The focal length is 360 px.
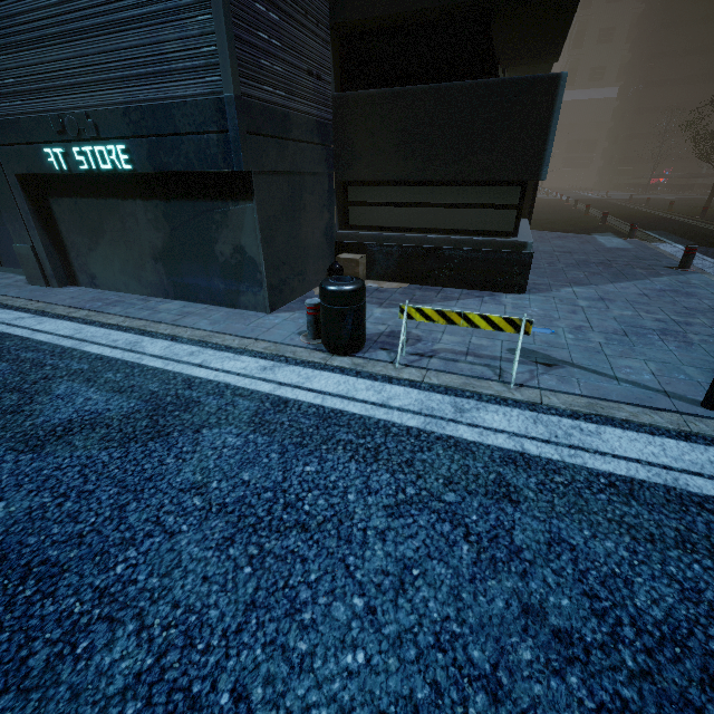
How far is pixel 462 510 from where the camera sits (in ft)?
8.36

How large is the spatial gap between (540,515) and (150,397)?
12.6ft

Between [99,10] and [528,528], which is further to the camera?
[99,10]

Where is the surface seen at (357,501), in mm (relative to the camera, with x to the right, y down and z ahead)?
(4, 1061, 2621)

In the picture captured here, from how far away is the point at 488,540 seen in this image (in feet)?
7.66

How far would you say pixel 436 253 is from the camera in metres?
7.25

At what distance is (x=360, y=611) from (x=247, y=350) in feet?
12.1

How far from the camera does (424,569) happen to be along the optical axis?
2.16 m

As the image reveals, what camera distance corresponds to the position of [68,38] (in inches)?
199

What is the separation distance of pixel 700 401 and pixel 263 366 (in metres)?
4.79

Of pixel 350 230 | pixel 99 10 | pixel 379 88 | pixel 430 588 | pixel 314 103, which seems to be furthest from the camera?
pixel 350 230

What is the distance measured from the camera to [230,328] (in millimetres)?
5512

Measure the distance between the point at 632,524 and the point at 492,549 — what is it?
1024 millimetres

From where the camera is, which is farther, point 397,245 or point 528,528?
point 397,245

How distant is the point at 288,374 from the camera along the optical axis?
14.2ft

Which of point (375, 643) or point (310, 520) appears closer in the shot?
point (375, 643)

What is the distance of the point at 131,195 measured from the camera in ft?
20.1

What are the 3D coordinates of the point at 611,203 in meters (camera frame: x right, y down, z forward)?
(21.43, -12.90, 30.02)

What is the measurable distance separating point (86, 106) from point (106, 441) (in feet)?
17.7

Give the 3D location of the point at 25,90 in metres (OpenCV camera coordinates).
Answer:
(-5.32, -4.27, 5.73)

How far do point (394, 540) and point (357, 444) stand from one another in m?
0.97

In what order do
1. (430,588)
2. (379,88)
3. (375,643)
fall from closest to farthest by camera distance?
(375,643)
(430,588)
(379,88)

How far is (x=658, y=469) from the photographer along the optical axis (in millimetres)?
2893
